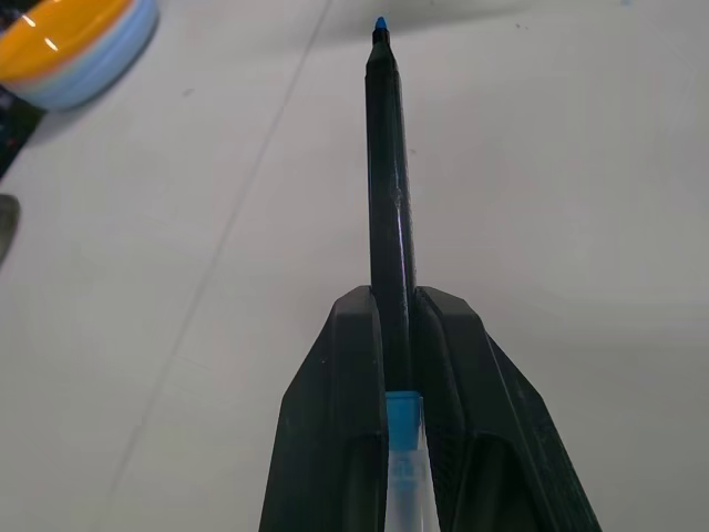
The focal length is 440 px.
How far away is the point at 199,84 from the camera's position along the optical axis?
373 mm

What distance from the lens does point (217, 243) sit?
0.268 metres

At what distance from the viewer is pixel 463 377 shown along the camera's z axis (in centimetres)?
6.6

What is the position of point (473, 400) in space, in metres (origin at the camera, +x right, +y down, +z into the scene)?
(0.017, 0.019, 0.062)

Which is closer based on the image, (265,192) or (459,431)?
(459,431)

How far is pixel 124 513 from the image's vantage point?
21.2 cm

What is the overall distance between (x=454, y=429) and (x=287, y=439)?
2.4 cm

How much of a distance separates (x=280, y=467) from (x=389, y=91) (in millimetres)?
94

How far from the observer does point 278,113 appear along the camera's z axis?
0.299m

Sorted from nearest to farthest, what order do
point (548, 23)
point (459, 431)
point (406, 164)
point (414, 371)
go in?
point (459, 431), point (414, 371), point (406, 164), point (548, 23)

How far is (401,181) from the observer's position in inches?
4.20

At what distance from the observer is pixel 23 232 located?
41.0cm

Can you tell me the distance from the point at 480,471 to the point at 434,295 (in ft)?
0.121

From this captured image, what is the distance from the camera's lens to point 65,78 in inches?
16.83

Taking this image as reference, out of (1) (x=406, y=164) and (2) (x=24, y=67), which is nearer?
(1) (x=406, y=164)

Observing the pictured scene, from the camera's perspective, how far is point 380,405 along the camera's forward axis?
61 millimetres

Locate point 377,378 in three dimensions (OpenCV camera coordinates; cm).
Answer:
(0.3, 1.6, 6.5)

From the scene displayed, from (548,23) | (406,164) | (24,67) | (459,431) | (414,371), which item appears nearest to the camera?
(459,431)

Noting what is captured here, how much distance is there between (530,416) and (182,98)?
397 millimetres

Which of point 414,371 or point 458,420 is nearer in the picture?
point 458,420

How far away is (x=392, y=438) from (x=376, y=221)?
0.158 feet

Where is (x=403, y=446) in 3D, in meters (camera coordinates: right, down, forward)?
(0.010, 0.035, 0.085)

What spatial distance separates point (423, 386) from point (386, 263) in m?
0.029
